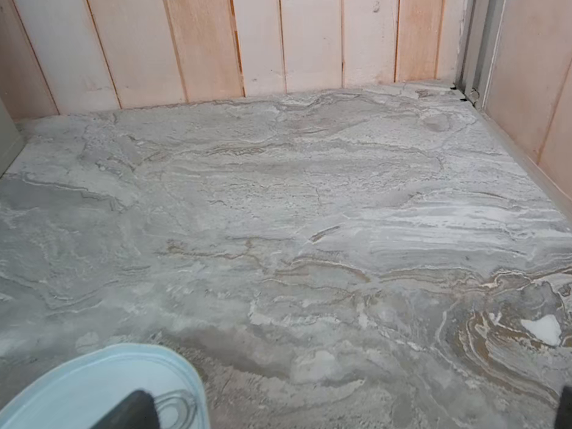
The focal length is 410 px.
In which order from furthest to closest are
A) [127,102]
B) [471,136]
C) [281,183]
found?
[127,102]
[471,136]
[281,183]

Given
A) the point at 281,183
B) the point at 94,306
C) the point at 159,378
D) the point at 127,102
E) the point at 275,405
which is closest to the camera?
the point at 159,378

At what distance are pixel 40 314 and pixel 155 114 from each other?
0.753 feet

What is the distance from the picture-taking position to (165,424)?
0.486 ft

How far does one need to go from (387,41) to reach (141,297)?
37.3 centimetres

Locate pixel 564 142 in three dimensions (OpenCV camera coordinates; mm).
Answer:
(274, -66, 359)

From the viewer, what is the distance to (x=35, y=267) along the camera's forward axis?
0.296 meters

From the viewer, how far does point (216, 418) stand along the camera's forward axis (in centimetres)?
21.0

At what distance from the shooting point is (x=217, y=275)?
27.4 cm

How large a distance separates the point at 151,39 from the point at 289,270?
314 millimetres

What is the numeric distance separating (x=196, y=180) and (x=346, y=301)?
167 mm

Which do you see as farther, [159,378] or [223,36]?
[223,36]

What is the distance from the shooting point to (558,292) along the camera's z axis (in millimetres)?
232

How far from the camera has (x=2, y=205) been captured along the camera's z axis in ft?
1.147

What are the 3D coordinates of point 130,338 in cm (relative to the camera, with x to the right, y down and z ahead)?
(-8.3, 6.2, 24.8)

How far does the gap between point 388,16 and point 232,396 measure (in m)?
0.406

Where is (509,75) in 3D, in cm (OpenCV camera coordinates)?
(25.9, -15.1, 42.8)

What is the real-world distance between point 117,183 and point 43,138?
0.386 ft

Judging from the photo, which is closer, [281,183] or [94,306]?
[94,306]

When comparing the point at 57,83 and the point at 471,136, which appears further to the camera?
the point at 57,83

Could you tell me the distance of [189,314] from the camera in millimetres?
255

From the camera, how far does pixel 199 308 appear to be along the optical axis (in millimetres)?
257

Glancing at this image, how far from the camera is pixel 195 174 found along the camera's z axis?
1.167 feet
